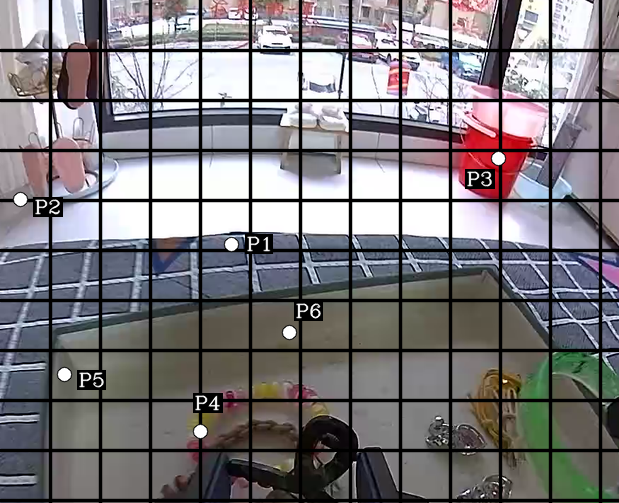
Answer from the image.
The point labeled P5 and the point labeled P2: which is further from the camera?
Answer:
My answer is the point labeled P2.
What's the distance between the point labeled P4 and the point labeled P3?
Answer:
184.2 centimetres or so.
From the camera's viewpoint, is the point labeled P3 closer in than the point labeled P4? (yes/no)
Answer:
No
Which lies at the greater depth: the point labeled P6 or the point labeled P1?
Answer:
The point labeled P1, I'd say.
